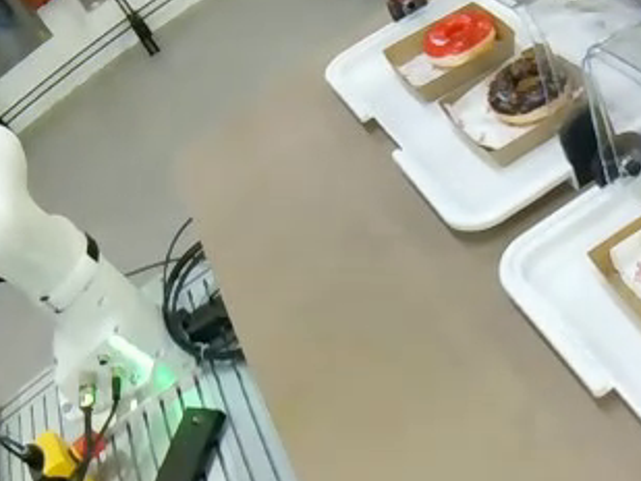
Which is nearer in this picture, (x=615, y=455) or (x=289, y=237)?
(x=615, y=455)

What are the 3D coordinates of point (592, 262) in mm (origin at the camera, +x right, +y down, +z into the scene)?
(225, 16, 597)

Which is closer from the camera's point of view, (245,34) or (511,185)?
(511,185)

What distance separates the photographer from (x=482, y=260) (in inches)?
27.30

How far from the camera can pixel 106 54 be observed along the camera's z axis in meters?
4.196

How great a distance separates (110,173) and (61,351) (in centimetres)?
233.2

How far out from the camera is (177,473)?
0.885m

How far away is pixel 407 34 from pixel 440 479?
0.655 metres

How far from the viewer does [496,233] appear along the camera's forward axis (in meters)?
0.707

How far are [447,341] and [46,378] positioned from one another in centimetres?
78.3

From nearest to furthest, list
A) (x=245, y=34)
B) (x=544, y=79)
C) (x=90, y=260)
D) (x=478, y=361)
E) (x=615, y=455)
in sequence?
(x=615, y=455), (x=478, y=361), (x=544, y=79), (x=90, y=260), (x=245, y=34)

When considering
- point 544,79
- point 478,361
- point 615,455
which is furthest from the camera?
point 544,79

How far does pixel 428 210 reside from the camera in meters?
0.775

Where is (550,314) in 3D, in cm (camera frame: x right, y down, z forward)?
(18.5, 5.8, 58.6)

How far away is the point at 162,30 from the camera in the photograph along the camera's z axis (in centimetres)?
420.9

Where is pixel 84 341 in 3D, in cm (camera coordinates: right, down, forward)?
(-32.6, 13.0, 99.3)

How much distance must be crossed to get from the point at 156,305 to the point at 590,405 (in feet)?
2.318

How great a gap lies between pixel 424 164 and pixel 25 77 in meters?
3.828

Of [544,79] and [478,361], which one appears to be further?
[544,79]

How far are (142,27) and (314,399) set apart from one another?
375.7cm

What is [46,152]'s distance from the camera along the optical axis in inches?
151.13

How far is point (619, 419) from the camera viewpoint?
1.698 ft

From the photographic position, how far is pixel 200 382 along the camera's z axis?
0.993 metres
